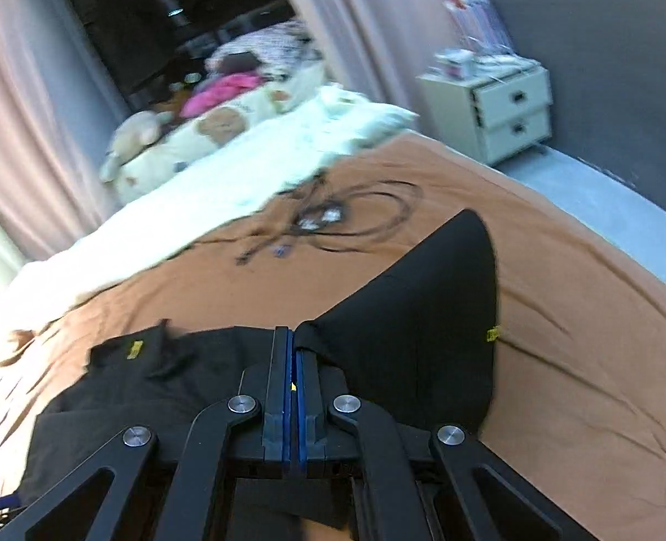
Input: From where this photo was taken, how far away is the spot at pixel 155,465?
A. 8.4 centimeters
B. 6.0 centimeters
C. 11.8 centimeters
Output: B. 6.0 centimeters
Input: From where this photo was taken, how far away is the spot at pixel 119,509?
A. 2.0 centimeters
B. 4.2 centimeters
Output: B. 4.2 centimeters
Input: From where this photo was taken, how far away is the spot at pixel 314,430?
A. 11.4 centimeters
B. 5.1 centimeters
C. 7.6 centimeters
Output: C. 7.6 centimeters
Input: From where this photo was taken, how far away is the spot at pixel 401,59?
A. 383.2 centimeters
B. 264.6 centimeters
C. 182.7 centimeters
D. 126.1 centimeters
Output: D. 126.1 centimeters
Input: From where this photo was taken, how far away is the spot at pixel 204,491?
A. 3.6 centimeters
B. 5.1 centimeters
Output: B. 5.1 centimeters
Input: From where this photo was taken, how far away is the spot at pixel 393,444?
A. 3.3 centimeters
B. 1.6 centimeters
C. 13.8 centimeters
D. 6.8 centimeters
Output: D. 6.8 centimeters
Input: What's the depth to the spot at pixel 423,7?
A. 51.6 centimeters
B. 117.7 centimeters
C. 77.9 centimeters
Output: B. 117.7 centimeters
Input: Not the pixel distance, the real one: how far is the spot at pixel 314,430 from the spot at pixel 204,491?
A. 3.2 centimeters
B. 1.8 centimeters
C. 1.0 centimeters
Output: A. 3.2 centimeters
